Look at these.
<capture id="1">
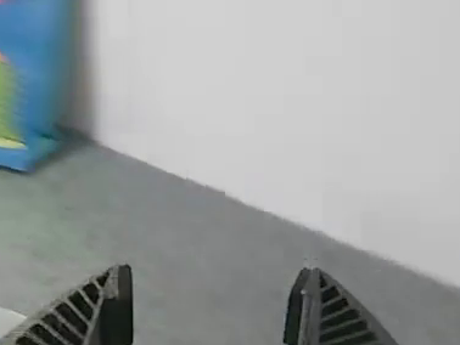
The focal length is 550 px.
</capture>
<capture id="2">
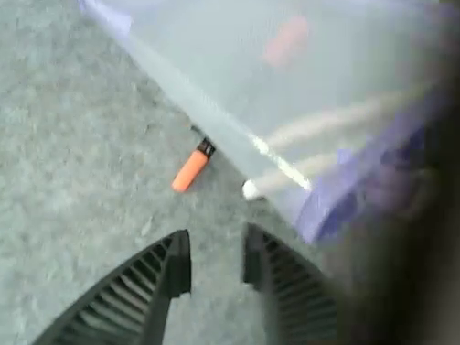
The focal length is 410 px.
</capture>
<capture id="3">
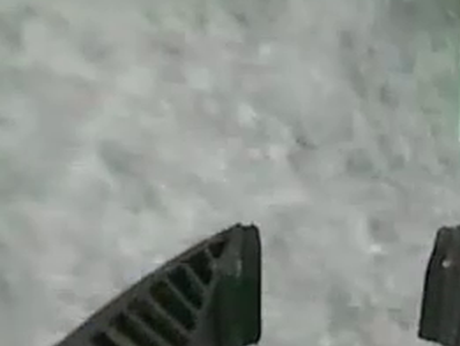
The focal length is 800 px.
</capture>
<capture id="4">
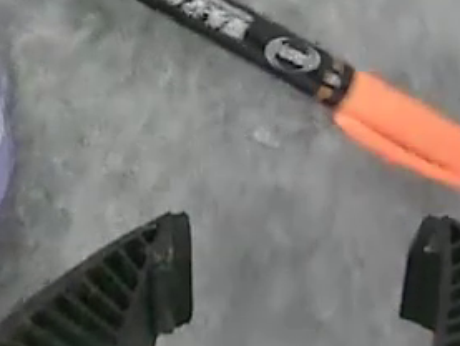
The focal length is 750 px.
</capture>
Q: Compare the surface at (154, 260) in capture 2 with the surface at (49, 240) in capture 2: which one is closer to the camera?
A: surface at (154, 260) in capture 2
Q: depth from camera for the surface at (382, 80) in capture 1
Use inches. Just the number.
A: 19.1
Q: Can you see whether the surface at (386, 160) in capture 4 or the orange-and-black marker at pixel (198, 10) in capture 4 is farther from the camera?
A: surface at (386, 160) in capture 4
